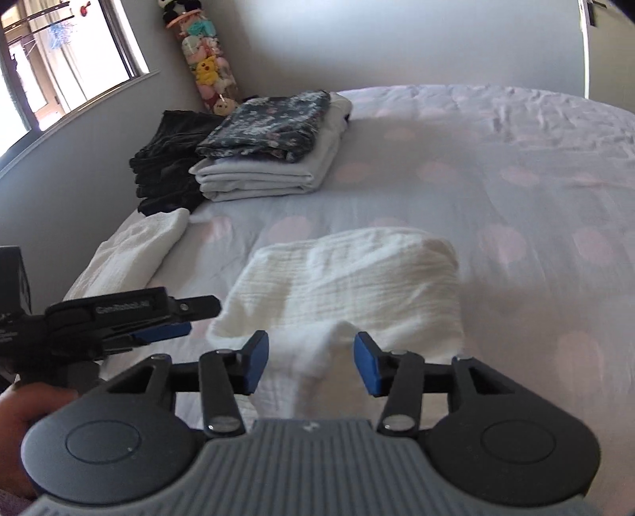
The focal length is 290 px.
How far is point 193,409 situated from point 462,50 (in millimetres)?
2016

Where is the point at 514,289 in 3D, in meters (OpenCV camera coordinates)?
(0.229, 0.027, 0.280)

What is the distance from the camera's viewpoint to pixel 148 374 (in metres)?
0.077

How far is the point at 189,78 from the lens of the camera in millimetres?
1717

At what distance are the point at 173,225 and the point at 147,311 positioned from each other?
400mm

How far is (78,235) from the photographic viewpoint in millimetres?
1163

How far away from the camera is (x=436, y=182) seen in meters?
0.448

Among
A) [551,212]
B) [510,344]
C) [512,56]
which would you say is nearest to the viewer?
[510,344]

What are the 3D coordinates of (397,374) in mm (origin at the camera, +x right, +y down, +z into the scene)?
(24, 31, 79)

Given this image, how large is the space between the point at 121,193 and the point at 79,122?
0.506 metres

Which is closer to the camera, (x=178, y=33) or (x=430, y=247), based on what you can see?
(x=430, y=247)

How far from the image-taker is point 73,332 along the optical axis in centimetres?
13.4

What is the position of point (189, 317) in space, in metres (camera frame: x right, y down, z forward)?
(-0.090, 0.037, 0.202)

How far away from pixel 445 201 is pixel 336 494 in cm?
44.2

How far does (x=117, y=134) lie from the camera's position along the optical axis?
1.301m

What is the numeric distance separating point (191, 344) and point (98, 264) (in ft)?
1.167

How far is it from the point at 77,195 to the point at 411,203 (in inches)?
60.66

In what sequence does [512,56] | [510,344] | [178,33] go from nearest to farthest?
[510,344]
[512,56]
[178,33]

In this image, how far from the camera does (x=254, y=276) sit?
30.4 cm

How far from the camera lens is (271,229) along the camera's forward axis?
47.4 centimetres

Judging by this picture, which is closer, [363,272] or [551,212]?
[363,272]

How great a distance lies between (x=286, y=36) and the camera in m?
1.532
